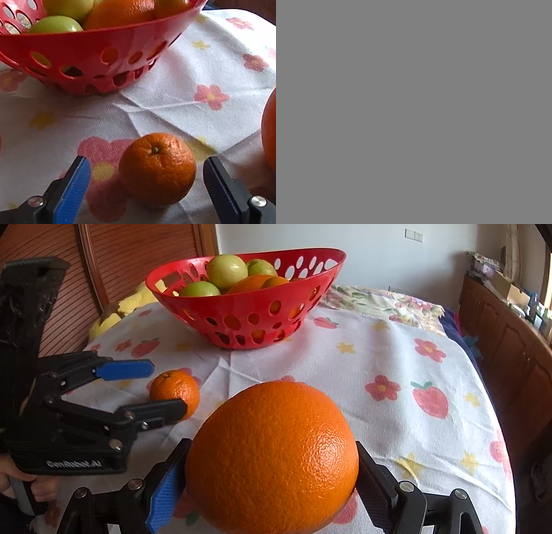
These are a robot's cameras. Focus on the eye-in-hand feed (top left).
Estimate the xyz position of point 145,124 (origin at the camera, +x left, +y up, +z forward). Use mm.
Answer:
(-6, -10, 173)

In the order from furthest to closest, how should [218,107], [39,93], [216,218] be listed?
1. [39,93]
2. [218,107]
3. [216,218]

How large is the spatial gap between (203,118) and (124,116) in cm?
6.9

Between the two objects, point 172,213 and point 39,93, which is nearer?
point 172,213

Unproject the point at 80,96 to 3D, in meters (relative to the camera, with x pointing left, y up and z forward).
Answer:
(0.056, 0.015, 0.199)

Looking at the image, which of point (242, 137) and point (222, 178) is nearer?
point (222, 178)

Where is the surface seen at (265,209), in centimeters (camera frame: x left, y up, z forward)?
(-5.0, -3.9, 6.5)

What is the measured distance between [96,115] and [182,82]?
9.2 centimetres

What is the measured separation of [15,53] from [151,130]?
0.117 meters

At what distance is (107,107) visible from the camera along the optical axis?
0.615 feet

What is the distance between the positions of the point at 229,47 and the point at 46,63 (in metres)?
0.230

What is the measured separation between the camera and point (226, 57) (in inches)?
9.38

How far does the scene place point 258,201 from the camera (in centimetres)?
7.0

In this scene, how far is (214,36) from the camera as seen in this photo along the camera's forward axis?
10.74 inches

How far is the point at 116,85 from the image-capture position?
185 mm

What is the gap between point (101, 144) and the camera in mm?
162

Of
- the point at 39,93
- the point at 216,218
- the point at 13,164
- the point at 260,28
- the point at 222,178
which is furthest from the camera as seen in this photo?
the point at 260,28

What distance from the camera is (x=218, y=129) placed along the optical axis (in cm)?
16.6

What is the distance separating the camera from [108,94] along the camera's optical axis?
7.79 inches

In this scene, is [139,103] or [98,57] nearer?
[98,57]

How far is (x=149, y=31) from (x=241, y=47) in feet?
0.646

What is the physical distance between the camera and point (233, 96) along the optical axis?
0.629 feet

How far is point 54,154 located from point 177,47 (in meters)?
0.191
